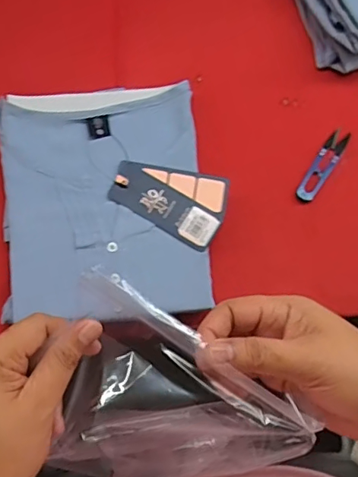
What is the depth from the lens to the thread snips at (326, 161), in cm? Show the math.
Edge pixels: (348, 132), (303, 202)
Physical size across the view: about 9.5 cm
Size in the image = sqrt((348 - 303)^2 + (202 - 132)^2) = 83 px
Focal length: about 510 px
Depth = focal length * physical size / size in the image = 510 * 9.5 / 83 = 58.4 cm
